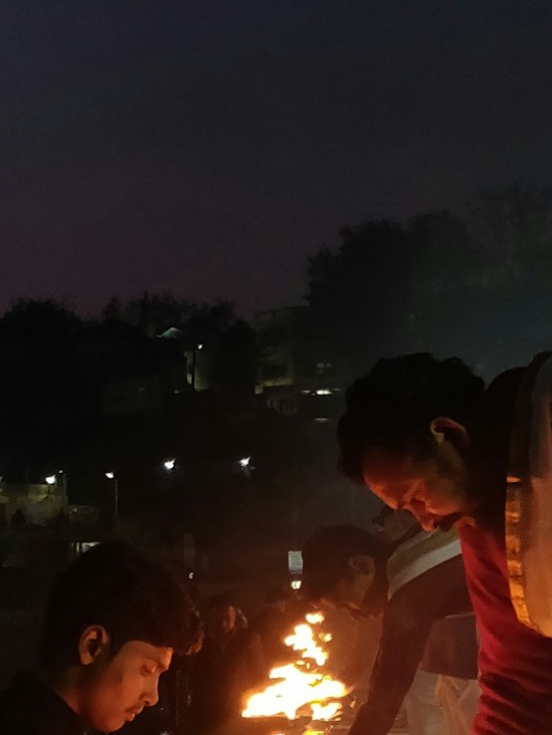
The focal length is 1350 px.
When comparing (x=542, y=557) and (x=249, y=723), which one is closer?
(x=542, y=557)

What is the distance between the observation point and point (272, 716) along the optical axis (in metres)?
6.55

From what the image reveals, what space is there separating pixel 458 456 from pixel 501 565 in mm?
433

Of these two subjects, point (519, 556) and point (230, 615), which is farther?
point (230, 615)

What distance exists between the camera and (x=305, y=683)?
873cm

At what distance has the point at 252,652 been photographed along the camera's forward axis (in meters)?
12.4

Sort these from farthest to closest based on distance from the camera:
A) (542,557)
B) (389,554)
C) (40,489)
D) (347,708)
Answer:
(40,489), (347,708), (389,554), (542,557)

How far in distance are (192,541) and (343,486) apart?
7819 millimetres

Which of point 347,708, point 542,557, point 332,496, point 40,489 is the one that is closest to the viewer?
point 542,557

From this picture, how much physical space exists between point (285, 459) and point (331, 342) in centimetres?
1034

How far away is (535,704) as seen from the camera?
12.9 ft

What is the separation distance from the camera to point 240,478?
2531 inches

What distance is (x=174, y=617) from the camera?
3299 millimetres

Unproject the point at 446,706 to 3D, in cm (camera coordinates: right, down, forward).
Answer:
(95, 189, 738)

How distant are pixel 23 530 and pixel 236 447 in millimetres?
11568

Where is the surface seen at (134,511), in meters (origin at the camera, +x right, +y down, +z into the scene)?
(-6.87, 7.02, 65.84)

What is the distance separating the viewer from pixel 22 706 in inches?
122

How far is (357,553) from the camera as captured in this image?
7.22 m

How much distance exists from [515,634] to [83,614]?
136 centimetres

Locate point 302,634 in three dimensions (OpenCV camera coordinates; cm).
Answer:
(22, 234, 1171)

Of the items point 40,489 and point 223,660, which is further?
point 40,489

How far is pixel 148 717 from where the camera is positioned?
21.5 m

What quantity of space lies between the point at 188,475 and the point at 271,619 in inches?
2157
